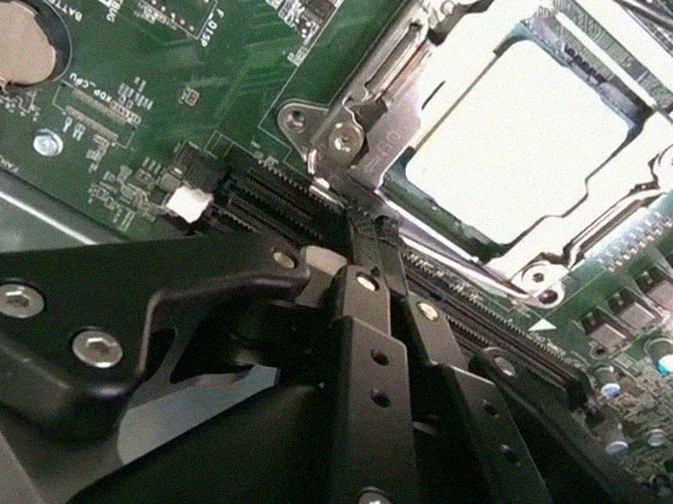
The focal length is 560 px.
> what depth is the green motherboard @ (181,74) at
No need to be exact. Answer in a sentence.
From where the picture was taken, the green motherboard @ (181,74) is about 140 millimeters away.
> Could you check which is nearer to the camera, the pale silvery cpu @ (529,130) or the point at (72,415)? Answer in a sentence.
Between the pale silvery cpu @ (529,130) and the point at (72,415), the lens is nearest to the point at (72,415).
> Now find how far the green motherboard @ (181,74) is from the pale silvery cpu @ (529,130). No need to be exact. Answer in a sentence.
The distance of the pale silvery cpu @ (529,130) from the green motherboard @ (181,74) is about 87 millimeters.
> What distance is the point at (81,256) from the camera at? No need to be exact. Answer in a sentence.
Along the camera's viewing axis, the point at (81,256) is 82 millimeters out.
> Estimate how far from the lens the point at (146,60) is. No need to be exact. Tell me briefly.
The depth of the point at (146,60) is 138 millimeters.
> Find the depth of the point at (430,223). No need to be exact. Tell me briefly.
The camera depth at the point at (430,223) is 159 millimeters.
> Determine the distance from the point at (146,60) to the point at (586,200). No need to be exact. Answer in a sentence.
The point at (146,60) and the point at (586,200) are 118 millimeters apart.
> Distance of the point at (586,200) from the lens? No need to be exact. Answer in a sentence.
The picture puts the point at (586,200) at a depth of 147 millimeters.
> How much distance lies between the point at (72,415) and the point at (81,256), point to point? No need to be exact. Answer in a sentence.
The straight-line distance between the point at (72,415) and the point at (81,256) is 27 millimeters.
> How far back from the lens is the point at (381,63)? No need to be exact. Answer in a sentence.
The point at (381,63) has a depth from the camera of 131 millimeters.
